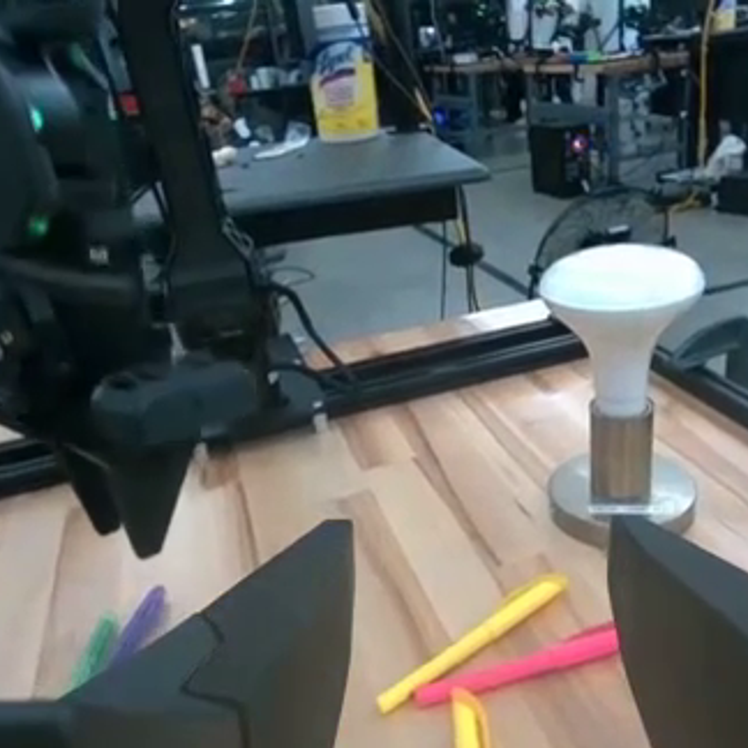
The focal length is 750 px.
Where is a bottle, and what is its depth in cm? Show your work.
Location: (342, 77)
Edges: (311, 75), (373, 69)
Size in pixels = √((373 − 311)² + (75 − 69)²) = 62 px
Real size ≈ 10.4 cm
Distance from the camera = focal length × real size / size in pixels = 750 × 10.4 / 62 = 125.8 cm
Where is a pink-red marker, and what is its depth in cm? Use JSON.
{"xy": [585, 647], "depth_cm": 39.5}
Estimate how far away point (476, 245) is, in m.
1.319
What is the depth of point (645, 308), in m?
0.403
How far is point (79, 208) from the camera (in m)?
0.266
